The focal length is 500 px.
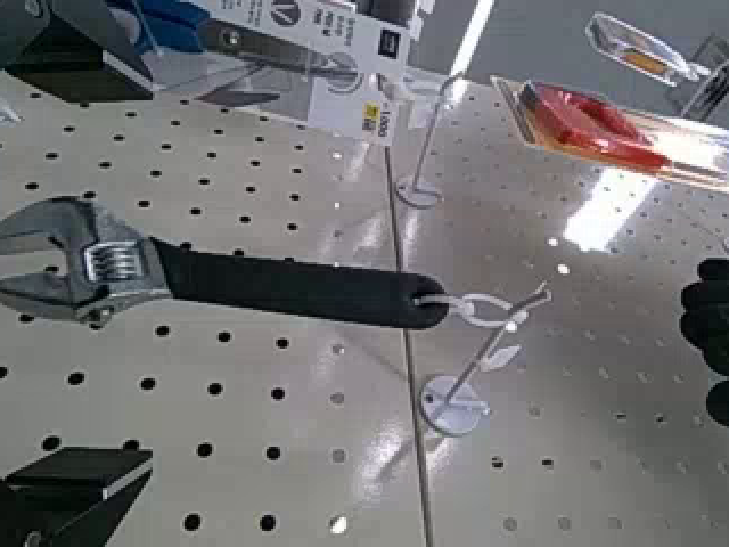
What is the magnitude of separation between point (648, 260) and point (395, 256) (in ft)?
0.740

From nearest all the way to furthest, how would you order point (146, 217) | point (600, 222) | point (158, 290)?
point (158, 290), point (146, 217), point (600, 222)

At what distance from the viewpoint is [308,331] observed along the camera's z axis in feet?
0.870

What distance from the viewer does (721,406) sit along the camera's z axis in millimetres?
196

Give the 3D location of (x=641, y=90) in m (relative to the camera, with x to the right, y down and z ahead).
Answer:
(1.076, -0.715, 1.849)

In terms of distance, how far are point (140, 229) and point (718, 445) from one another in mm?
362

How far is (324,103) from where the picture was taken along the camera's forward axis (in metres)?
0.289

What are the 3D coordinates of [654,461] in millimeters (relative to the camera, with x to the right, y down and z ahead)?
(162, 105, 264)

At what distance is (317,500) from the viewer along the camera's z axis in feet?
0.689

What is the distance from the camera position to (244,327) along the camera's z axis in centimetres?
25.7

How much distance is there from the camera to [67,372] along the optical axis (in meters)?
0.220

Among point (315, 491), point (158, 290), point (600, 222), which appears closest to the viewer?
point (158, 290)

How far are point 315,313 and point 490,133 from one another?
0.356m

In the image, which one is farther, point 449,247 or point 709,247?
point 709,247

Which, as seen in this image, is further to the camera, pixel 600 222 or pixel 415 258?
pixel 600 222

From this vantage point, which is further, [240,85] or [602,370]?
[602,370]

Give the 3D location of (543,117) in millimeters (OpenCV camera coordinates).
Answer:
(122, -106, 328)

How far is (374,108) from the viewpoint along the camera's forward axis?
29.6 centimetres

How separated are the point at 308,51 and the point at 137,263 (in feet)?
0.592

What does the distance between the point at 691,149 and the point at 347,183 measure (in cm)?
25.8

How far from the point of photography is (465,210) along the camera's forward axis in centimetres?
37.2

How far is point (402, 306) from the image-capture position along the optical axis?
174 mm

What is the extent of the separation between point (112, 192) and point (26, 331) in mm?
100
